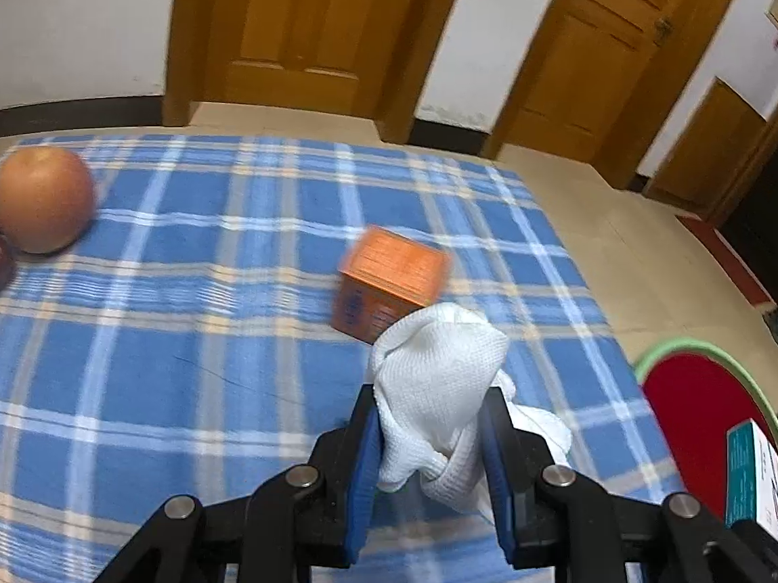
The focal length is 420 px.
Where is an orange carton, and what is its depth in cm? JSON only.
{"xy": [391, 275], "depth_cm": 20.4}
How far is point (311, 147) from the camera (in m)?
0.343
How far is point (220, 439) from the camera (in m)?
0.160
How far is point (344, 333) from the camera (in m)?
0.223
